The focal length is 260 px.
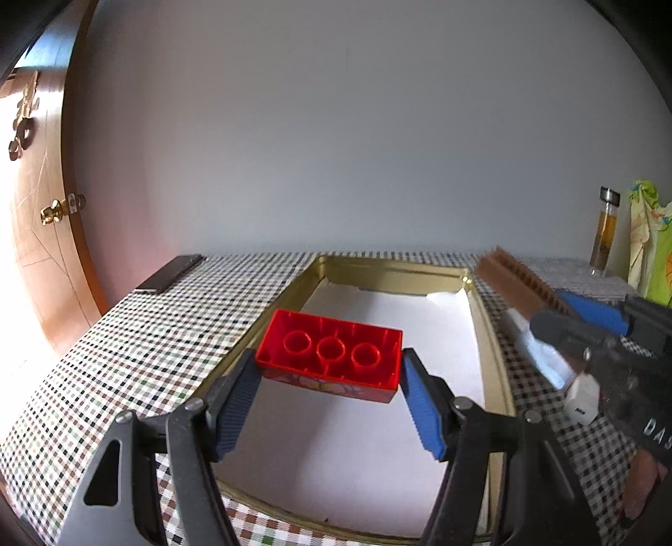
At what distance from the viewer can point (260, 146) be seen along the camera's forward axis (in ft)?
1.375

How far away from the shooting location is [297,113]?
0.384 meters

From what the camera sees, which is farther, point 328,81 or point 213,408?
point 328,81

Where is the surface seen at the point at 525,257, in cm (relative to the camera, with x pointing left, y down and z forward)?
(-43.7, -6.4, 44.3)

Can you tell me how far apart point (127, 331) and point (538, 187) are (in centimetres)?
77.9

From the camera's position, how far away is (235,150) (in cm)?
42.5

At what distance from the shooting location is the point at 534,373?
18.0 cm

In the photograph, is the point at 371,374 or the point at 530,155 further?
the point at 530,155

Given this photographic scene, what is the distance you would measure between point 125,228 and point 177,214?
0.673ft

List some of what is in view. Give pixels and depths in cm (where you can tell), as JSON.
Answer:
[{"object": "wooden door", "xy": [38, 234]}, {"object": "comb", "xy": [516, 286], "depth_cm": 10.9}, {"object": "dark phone", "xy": [169, 273], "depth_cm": 41.4}, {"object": "green patterned cloth", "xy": [653, 251]}, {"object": "shallow gold tin", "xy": [395, 275], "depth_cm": 31.0}, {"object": "red building brick", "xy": [330, 357], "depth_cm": 11.0}]

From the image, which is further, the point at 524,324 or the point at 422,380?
the point at 524,324

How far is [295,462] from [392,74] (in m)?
0.545

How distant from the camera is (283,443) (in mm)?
147

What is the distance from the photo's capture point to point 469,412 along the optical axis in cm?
6.6

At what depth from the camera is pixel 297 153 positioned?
0.421m

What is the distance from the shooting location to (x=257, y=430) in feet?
0.510

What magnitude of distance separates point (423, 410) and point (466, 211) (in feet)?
1.530

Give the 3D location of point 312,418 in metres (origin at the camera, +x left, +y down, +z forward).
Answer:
(0.011, 0.095, 0.167)
